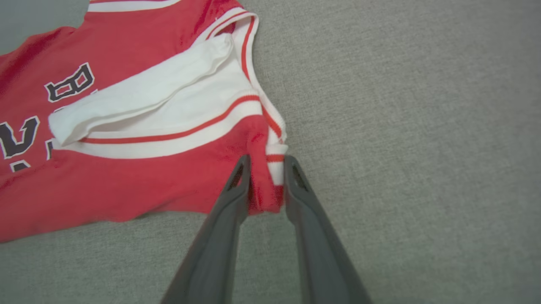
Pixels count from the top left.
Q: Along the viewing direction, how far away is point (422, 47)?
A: 14.4 cm
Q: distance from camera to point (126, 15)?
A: 19.3 cm
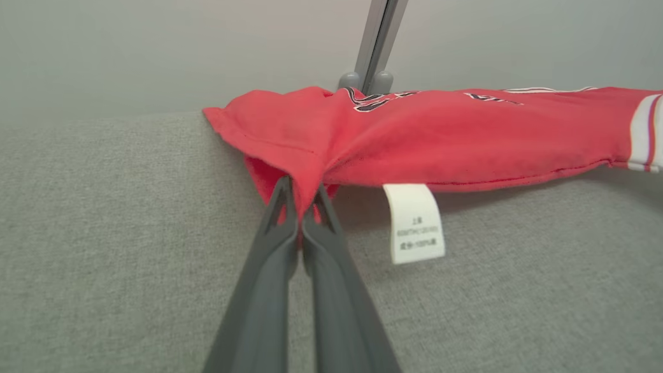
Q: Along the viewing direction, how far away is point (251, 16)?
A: 44.4 cm
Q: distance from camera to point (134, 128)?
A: 23.1 cm
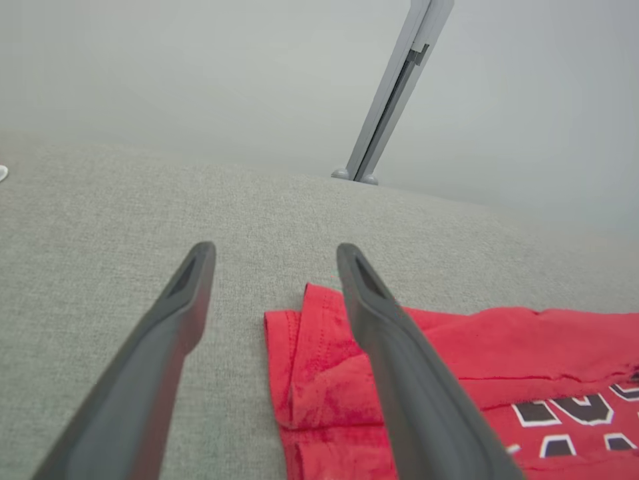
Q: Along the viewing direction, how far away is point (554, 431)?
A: 19.5 cm
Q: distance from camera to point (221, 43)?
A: 51.4 cm
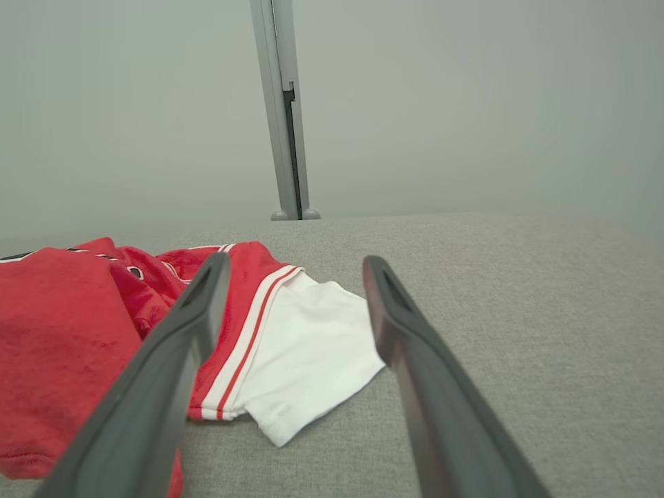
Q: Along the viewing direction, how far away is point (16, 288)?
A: 19.2 cm
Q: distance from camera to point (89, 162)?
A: 69.6 cm
